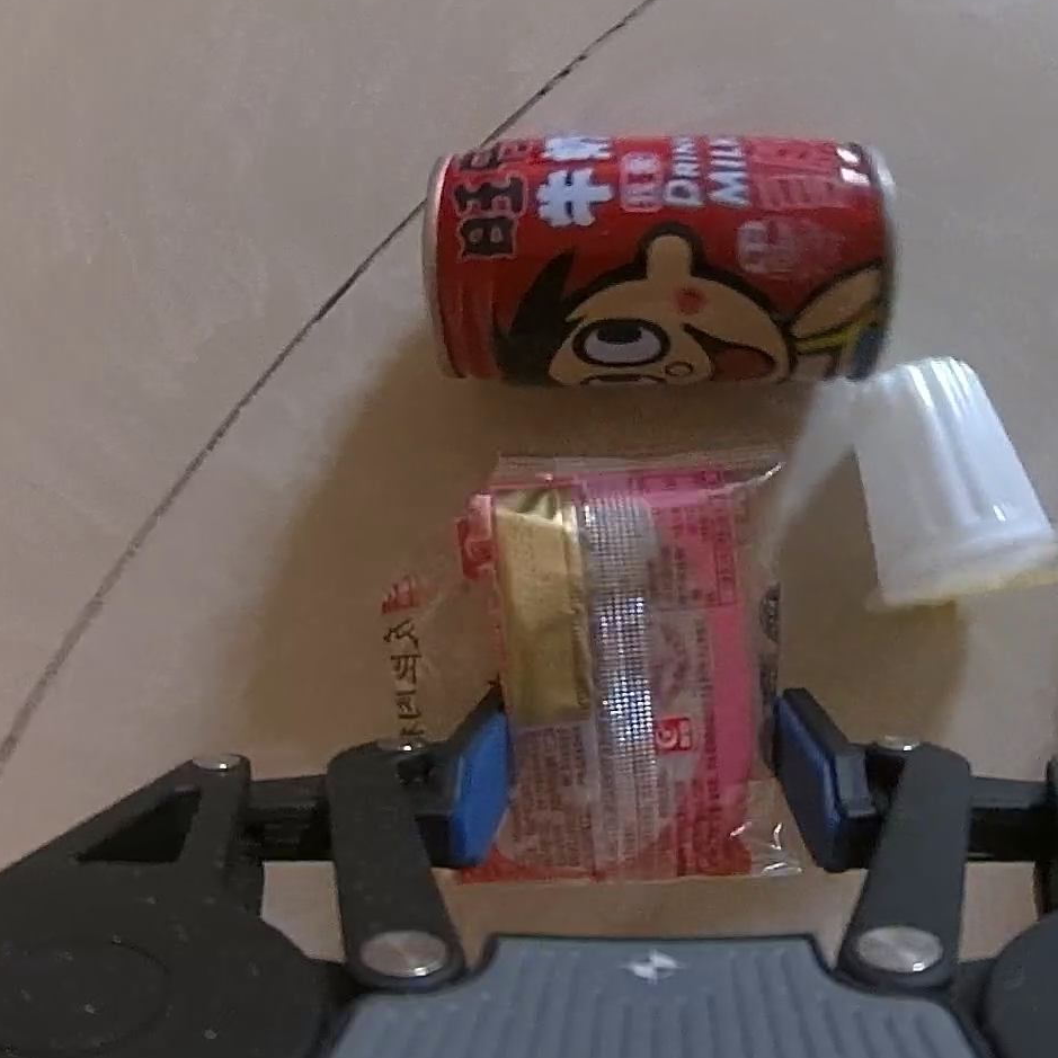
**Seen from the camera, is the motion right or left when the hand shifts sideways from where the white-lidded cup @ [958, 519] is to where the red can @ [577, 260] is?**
left

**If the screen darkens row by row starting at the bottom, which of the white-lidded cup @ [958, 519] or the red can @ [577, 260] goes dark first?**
the white-lidded cup

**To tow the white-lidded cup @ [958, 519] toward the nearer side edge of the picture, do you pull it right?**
yes

